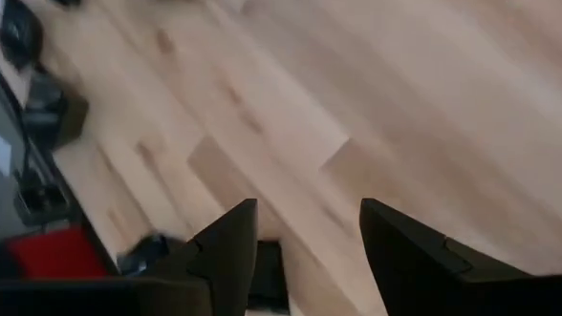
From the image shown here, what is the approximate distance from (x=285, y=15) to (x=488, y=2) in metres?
0.135

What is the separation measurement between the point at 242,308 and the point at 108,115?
346mm

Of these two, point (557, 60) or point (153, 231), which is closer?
point (557, 60)

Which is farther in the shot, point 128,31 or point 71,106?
point 71,106

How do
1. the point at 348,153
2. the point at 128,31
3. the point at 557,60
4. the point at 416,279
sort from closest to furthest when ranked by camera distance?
1. the point at 416,279
2. the point at 557,60
3. the point at 348,153
4. the point at 128,31

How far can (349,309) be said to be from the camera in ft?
0.771

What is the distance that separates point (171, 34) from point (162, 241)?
0.643 feet

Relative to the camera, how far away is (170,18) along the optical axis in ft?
0.983

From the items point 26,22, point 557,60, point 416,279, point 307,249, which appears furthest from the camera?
point 26,22

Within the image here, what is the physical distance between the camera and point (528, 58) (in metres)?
0.171

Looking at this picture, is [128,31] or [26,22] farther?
[26,22]

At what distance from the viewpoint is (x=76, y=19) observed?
375mm

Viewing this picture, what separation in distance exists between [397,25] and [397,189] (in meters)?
0.109

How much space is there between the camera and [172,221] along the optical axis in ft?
1.051

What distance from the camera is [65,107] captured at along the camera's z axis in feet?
1.176

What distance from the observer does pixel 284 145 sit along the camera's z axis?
251 mm

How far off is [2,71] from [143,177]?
35.1 centimetres

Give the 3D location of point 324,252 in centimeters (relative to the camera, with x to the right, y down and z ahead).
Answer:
(3.4, 7.3, 24.1)

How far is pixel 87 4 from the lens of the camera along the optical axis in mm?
362

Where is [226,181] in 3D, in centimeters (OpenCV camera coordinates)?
(-4.9, 2.2, 28.2)

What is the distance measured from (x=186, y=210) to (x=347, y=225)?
0.163 m

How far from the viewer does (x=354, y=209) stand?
227 mm

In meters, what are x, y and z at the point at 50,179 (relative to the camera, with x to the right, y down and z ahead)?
(-0.308, 0.029, 0.415)
